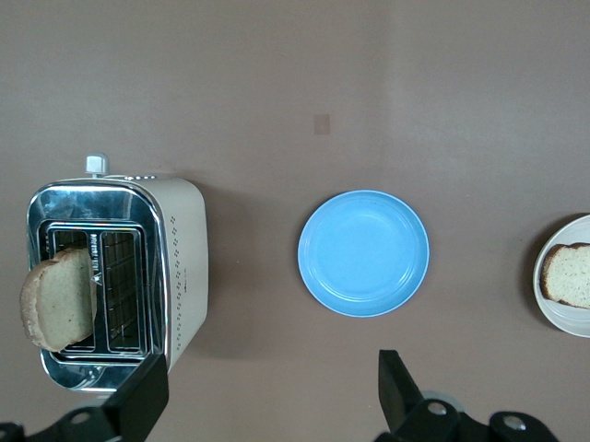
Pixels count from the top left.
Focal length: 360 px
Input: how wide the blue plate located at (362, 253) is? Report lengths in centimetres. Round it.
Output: 20 cm.
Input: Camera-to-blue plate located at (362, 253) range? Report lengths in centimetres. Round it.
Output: 55 cm.
